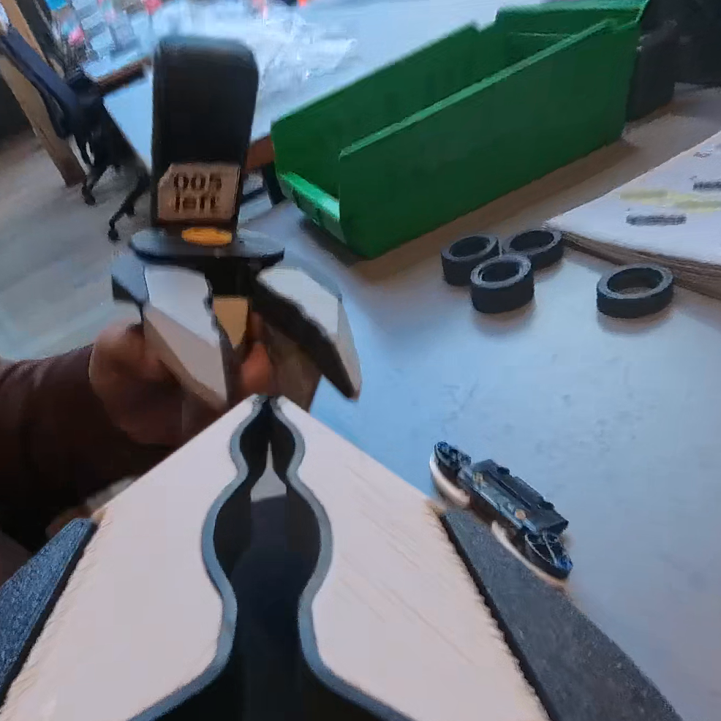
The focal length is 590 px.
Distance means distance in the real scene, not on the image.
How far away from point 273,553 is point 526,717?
11.05 inches

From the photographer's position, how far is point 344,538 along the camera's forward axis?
0.089 meters

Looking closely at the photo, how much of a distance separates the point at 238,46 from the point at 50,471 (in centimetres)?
29.0

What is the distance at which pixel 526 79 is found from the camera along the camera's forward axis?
55.7cm

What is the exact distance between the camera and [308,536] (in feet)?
0.332

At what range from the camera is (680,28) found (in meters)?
0.678

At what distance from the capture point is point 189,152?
0.944ft

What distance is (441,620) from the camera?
7.5cm

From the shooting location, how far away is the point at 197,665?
64 mm

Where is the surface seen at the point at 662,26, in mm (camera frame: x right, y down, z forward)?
(266, -293, 653)

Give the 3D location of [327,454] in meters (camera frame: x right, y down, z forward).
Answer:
(-0.007, 0.019, 0.111)

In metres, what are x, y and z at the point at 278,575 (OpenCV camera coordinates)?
(-0.047, 0.122, 0.312)

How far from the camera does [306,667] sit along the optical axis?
6.8 cm

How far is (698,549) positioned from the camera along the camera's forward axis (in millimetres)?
271
